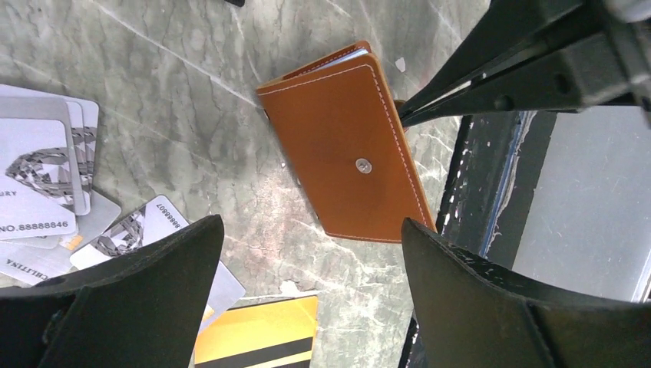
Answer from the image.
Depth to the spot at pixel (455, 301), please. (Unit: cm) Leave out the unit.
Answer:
8.9
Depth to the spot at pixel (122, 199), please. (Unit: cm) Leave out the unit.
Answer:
17.3
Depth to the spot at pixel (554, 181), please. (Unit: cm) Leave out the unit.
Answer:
35.1
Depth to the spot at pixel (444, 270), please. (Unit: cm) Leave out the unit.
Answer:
9.7
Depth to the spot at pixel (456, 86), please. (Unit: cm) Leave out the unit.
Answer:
16.4
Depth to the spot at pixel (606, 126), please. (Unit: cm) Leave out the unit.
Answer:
37.5
